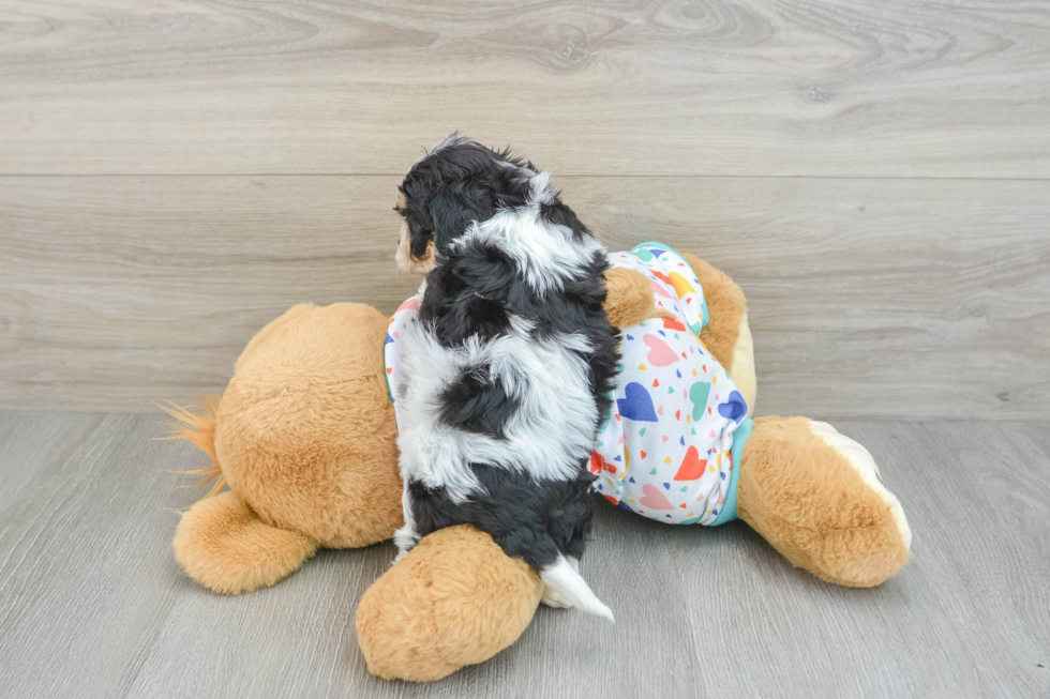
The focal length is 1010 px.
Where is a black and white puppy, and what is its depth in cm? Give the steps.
Pixel: (501, 362)
Edge pixels: (476, 143), (549, 602)
Size in pixels = √((549 − 476)² + (602 − 143)²) = 465 px
True size ≈ 27.1 cm
Distance from the camera = focal length × true size ÷ size in pixels = 1010 × 27.1 ÷ 465 = 58.9 cm
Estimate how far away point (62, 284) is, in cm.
83.9
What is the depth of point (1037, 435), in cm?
85.5
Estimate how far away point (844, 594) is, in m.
0.656
